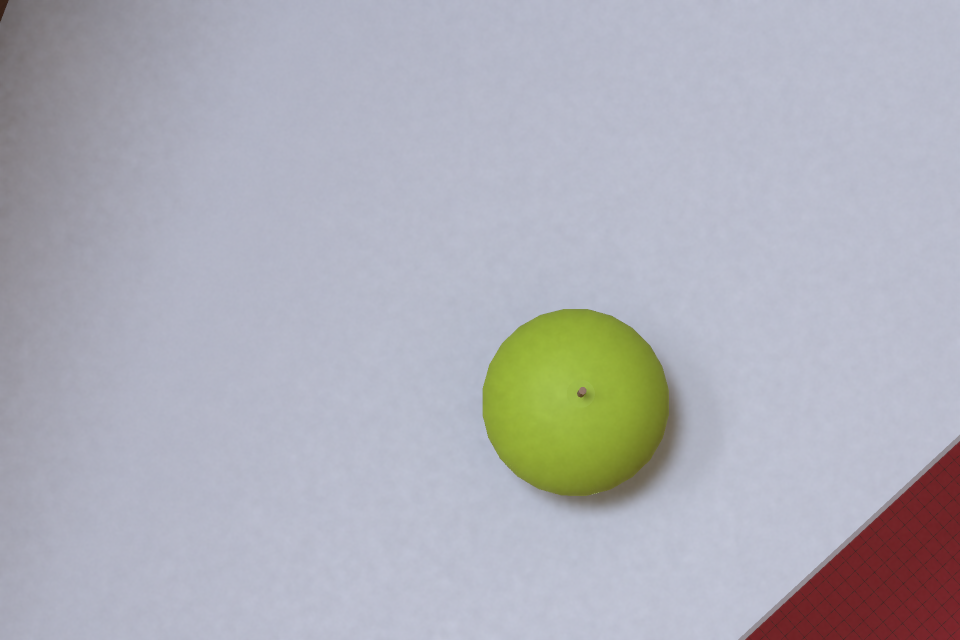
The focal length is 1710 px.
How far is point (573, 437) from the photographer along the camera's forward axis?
22.71 inches

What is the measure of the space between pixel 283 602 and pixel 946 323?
0.881 ft

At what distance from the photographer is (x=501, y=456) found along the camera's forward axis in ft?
1.96

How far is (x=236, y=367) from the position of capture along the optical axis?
63.9 centimetres

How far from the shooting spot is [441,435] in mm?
636

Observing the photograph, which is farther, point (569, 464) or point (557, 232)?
point (557, 232)

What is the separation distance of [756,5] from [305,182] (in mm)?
187

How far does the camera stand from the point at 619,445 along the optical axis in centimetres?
58.0

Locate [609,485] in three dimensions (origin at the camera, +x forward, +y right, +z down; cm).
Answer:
(59.4, 4.5, 5.8)

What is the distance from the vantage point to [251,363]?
0.64m

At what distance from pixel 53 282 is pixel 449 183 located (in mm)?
154

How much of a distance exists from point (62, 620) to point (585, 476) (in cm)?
20.1

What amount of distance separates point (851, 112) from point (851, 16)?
3.8 centimetres

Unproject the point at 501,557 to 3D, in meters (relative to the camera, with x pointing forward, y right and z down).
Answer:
(0.629, 0.008, 0.088)

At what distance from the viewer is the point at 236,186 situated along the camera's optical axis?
0.65m

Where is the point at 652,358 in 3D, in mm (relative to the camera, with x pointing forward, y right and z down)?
(595, 60, 13)

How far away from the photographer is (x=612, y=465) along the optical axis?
58.4 cm

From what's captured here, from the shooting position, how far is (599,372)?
1.899 feet

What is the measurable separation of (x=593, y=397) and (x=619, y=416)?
11 millimetres

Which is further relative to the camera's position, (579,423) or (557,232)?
(557,232)

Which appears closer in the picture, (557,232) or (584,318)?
(584,318)
